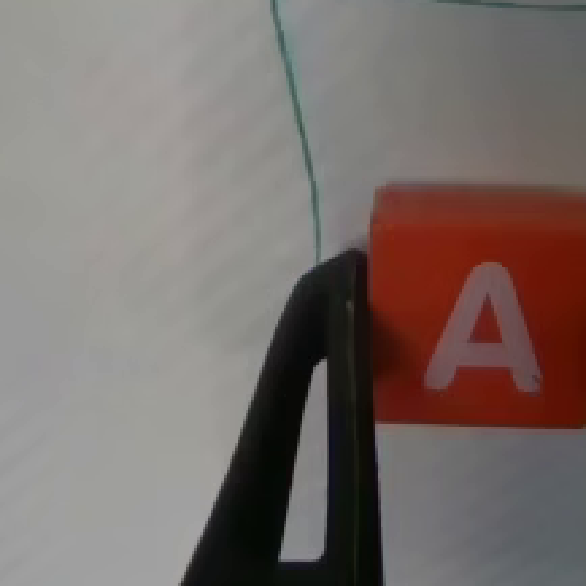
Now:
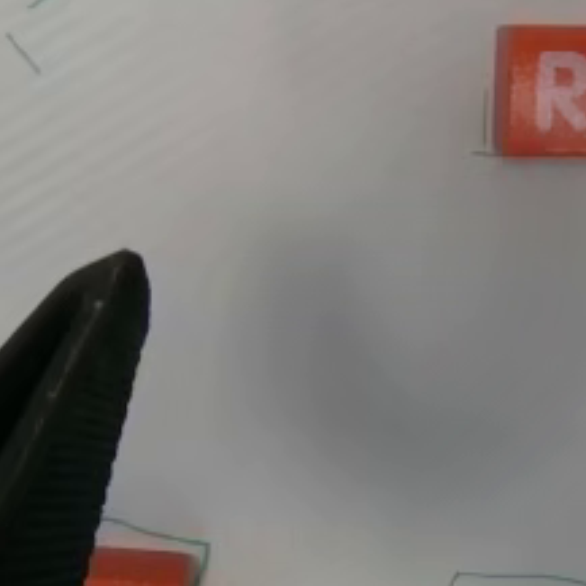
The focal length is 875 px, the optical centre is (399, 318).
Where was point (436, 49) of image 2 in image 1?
out of view
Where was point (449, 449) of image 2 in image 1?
out of view
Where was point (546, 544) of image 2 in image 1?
out of view
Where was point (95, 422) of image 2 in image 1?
on the gripper
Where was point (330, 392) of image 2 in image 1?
out of view
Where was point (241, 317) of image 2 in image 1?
out of view
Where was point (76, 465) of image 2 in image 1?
on the gripper
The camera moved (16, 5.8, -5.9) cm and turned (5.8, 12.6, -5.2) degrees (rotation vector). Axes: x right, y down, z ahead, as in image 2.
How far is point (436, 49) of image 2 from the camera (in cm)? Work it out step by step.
Match in image 1: out of view, so can't triangulate
Estimated depth ~ 20.7 cm
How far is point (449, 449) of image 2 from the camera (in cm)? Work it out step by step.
Match in image 1: out of view, so can't triangulate
Estimated depth ~ 23.9 cm
